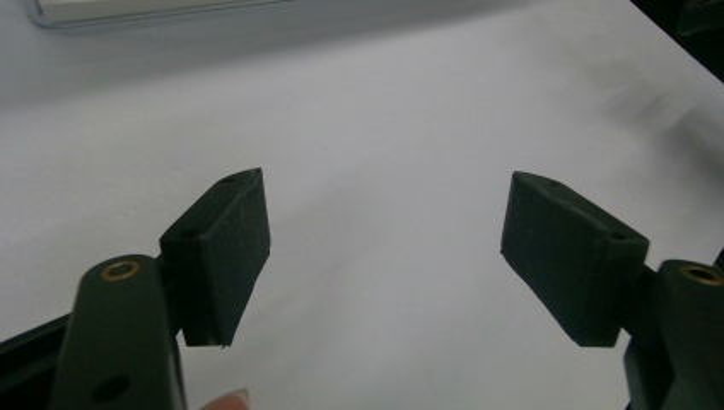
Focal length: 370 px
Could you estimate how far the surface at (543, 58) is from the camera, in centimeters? 32.7 cm.
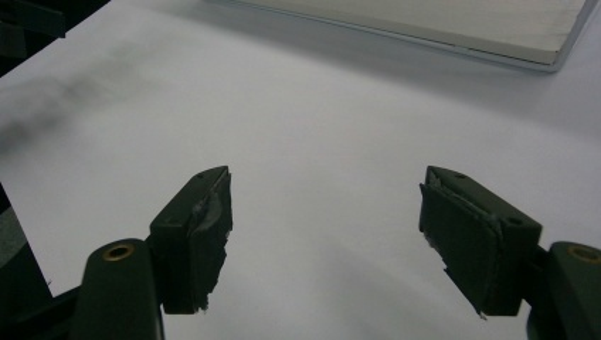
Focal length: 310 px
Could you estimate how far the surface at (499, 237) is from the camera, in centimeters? 6.7 cm.
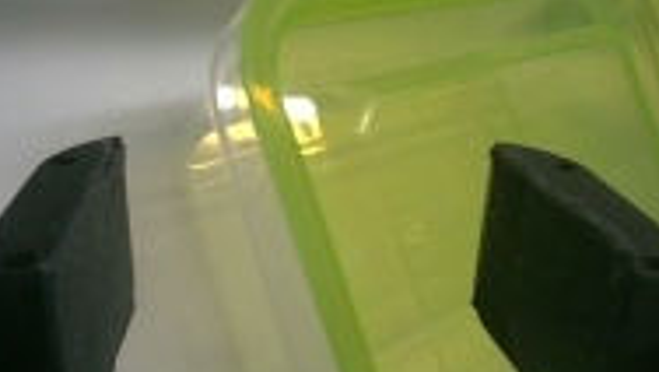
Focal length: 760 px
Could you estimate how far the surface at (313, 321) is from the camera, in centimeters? 11.8 cm.
